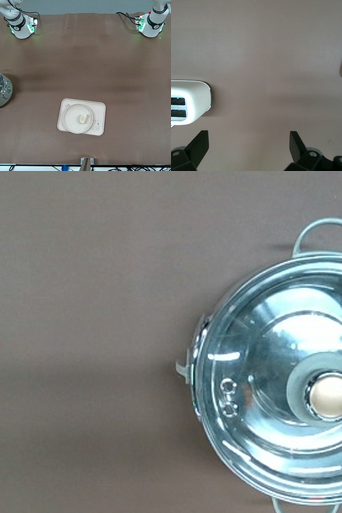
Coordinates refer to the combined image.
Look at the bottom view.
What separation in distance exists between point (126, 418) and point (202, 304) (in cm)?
17.1

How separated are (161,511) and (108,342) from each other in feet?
0.740

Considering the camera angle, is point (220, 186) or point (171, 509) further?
point (171, 509)

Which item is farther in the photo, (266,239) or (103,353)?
(103,353)

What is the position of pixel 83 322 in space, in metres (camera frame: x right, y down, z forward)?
(-0.104, -0.022, 0.597)

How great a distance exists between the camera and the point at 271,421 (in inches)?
20.34

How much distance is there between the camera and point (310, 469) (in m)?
0.489

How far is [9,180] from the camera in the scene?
1.941 feet

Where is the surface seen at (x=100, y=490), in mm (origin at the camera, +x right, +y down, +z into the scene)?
(-90, 190, 615)

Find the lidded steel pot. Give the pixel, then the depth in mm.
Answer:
[319, 392], 387 mm

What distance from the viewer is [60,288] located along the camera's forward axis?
1.956 feet

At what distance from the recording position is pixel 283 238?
1.820ft

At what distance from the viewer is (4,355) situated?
61.4cm

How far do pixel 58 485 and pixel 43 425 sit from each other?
81 millimetres

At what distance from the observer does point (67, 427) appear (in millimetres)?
612

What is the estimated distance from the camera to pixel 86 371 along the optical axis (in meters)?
0.602

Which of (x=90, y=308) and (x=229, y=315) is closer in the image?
(x=229, y=315)

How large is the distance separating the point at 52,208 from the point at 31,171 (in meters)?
0.047
